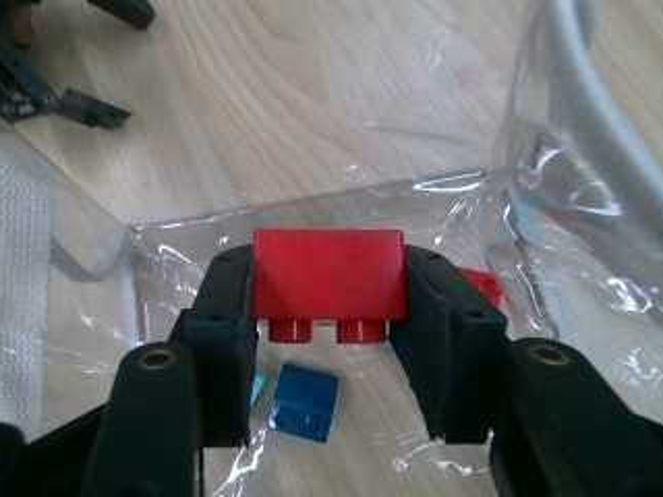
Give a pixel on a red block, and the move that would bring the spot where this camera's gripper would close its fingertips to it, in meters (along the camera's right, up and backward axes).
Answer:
[326,276], offset (0.001, 0.001, 0.017)

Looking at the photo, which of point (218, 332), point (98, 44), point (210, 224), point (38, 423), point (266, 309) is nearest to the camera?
point (218, 332)

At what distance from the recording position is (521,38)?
301 mm

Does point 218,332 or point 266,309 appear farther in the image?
point 266,309

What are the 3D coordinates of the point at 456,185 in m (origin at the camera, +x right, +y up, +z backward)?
(0.075, 0.038, -0.282)

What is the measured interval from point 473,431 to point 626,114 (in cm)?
28.6

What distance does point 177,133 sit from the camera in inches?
11.30

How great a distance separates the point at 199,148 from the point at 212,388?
0.785ft

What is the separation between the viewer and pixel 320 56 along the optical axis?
29.7 cm

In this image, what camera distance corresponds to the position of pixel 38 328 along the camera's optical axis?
149mm

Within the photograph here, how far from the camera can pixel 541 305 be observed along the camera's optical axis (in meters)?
0.268

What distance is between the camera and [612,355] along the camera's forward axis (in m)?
0.264

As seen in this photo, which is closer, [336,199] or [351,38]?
[336,199]

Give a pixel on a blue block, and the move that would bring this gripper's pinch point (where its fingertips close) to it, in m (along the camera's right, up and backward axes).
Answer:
(305, 404), offset (-0.012, -0.076, -0.123)

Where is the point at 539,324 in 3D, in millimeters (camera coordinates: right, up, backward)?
(116, -43, -266)

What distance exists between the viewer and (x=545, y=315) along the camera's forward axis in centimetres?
26.7

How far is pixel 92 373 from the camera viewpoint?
0.258 metres

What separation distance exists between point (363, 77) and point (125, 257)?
190 millimetres

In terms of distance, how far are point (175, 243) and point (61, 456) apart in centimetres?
22.5
